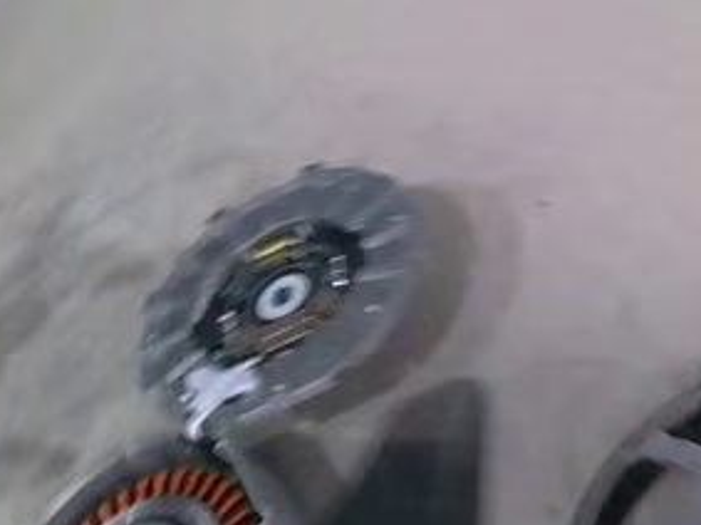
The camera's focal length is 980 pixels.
Input: Between the spot at (258,444) and the spot at (70,152), what's closest to the camera? Answer in a sentence.
Output: The spot at (258,444) is closer to the camera.
Input: How far off is the spot at (256,459) from whoever took this picture? Answer in a sentence.
Output: The depth is 268 millimeters.
Input: The spot at (266,444) — depth? Tell me briefly.
Output: 274 millimeters, roughly.
Input: What is the depth value of the spot at (286,340)? Tell me briefly.
Output: 288 millimeters from the camera.
Input: Depth of the spot at (442,330) from the viewer? Tell me briefly.
Output: 297 millimeters, roughly.
Input: Please report the distance between the lens and the spot at (461,313). Tell me briefly.
Output: Approximately 297 millimeters.
Input: distance from the spot at (442,330) to the spot at (258,444)? Tell me briefly.
Output: About 65 millimeters apart.
